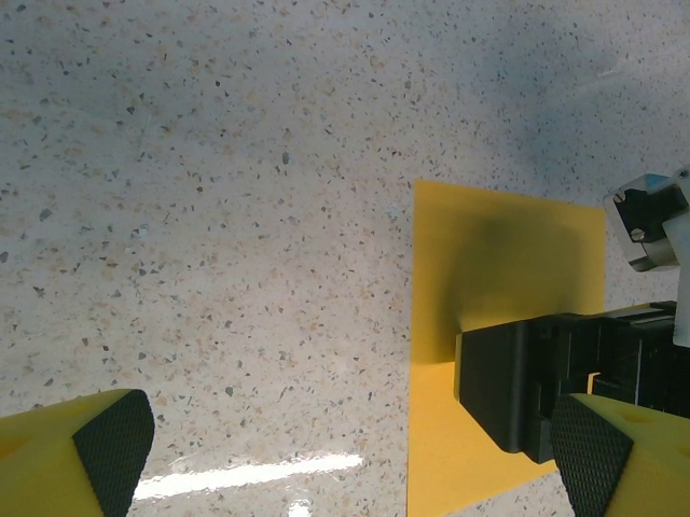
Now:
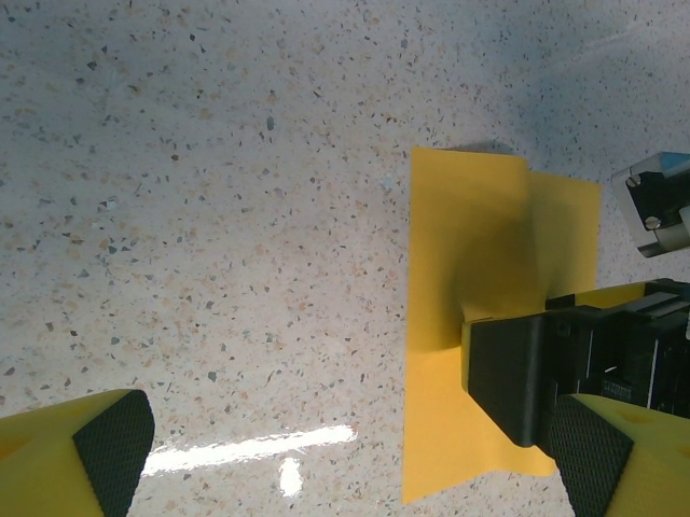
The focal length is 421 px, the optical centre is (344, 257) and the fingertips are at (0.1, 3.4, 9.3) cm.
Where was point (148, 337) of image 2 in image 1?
[171, 353]
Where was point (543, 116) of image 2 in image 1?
[541, 148]
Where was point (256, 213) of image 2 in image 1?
[271, 240]
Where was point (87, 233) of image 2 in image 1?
[121, 257]
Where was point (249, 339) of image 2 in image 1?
[264, 357]
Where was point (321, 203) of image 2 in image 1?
[332, 230]
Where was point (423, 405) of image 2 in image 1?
[428, 424]
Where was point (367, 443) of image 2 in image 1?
[374, 460]
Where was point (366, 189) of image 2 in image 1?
[373, 217]
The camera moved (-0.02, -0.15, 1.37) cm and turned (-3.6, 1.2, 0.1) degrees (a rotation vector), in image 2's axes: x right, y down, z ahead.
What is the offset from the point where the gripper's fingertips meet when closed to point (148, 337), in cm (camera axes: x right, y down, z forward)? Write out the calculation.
Same point in image 1: (171, 353)
Lens distortion: small
Without the rotation = (171, 353) rotated by (3.6, -1.2, -0.1) degrees = (163, 327)
Parallax in x = 163 - 148 = 15 px
Pixels from centre = 163 - 344 = -181 px
Depth = (focal length × move right - pixels from centre × move ahead) / parallax = (421 × (-0.02) - (-181) × 1.37) / 15 = (-8.42 - (-247.97)) / 15 = 239.55 / 15 = 16.0 cm
Right of the camera = (x - centre x) × depth / focal length = (148 - 344) × 16.0 / 421 = -7.4 cm
Down from the camera = (y - centre y) × depth / focal length = (337 - 257) × 16.0 / 421 = 3.0 cm
From the fingertips = (right, down, depth) - fingertips = (-7.4, 3.0, 16.0) - (0.1, 3.4, 9.3) = (-7.5, -0.4, 6.7) cm
Is that point where the fingertips would close? no
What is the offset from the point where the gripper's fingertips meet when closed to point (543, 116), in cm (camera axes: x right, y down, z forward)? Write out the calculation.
Same point in image 1: (541, 148)
Lens distortion: small
Without the rotation = (541, 148) rotated by (3.6, -1.2, -0.1) degrees = (534, 120)
Parallax in x = 534 - 543 = -9 px, too small to triangulate
Depth ≈ 26.8 cm
Right of the camera ≈ 12.8 cm
Down from the camera ≈ -9.1 cm
From the fingertips = (right, down, depth) - fingertips = (12.8, -9.1, 26.8) - (0.1, 3.4, 9.3) = (12.7, -12.5, 17.5) cm
Is that point where the fingertips would close? no
